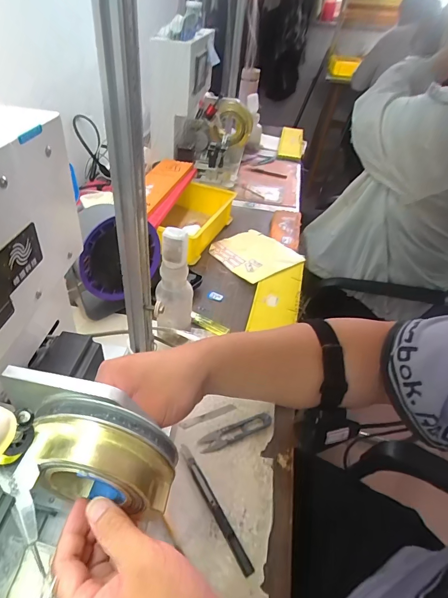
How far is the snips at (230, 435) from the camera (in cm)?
45.5
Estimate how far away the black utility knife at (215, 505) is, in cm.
38.9
